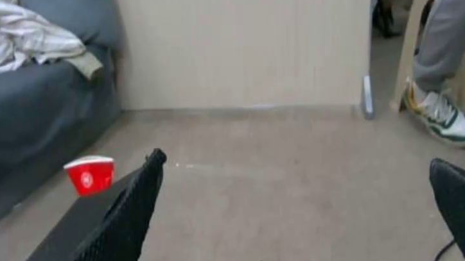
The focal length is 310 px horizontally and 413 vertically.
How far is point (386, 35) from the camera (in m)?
2.22
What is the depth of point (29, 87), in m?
1.01
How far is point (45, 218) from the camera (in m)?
0.97
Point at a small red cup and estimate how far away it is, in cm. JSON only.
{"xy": [90, 172], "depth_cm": 98.6}
